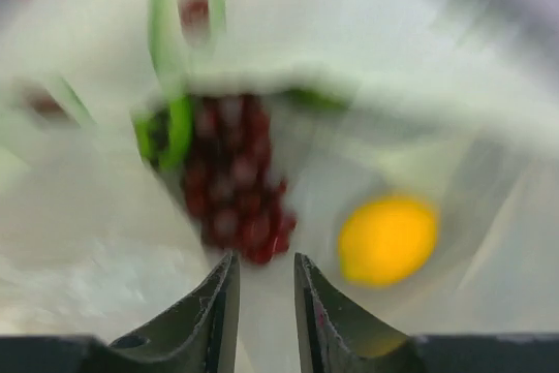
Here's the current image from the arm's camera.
Along where the gripper points, the separation between its tips and the lemon at [387, 238] is 9.5 cm.
Compared with the fingertips, the lemon at [387, 238] sits off to the side by 8.8 cm right.
